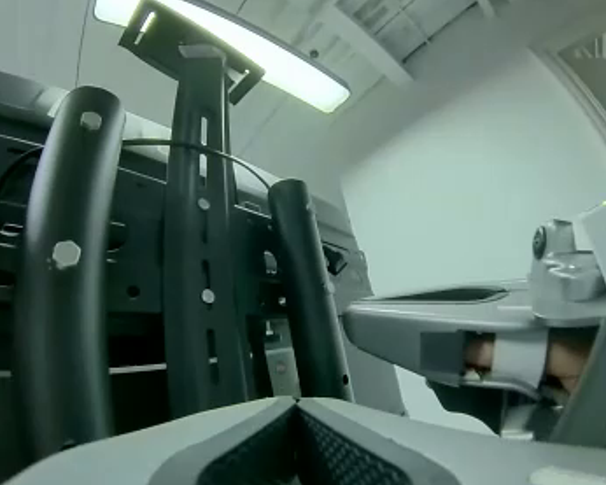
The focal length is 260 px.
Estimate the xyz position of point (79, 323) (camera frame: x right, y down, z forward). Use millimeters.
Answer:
(-101, 34, 92)

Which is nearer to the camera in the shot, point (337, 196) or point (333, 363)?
point (333, 363)

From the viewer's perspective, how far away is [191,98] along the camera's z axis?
10.92 inches

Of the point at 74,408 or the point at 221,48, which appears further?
the point at 221,48

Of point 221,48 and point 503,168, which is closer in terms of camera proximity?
point 221,48

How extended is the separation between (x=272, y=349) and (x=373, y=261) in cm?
136.2

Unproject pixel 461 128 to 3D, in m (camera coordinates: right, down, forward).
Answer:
(0.809, -0.595, 1.212)

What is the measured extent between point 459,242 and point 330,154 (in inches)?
44.83

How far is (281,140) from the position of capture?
80.16 inches

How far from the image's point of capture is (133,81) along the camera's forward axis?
126.0cm

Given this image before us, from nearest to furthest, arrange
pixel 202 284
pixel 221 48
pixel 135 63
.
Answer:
pixel 202 284
pixel 221 48
pixel 135 63

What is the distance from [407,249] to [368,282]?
1.044 metres

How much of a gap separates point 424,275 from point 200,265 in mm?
1297

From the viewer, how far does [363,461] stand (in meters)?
0.063

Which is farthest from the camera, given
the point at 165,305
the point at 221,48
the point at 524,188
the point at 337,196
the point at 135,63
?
the point at 337,196

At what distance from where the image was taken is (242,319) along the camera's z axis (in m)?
0.219

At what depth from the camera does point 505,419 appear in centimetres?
9.0

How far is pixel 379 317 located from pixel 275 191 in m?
0.200

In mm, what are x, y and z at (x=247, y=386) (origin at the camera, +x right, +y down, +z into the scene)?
(-44, 115, 189)

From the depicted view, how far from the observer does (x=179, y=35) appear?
35.5cm

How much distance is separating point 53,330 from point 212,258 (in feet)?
0.465

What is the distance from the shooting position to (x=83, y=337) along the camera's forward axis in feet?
0.299

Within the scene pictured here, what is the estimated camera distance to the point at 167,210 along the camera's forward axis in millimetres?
204
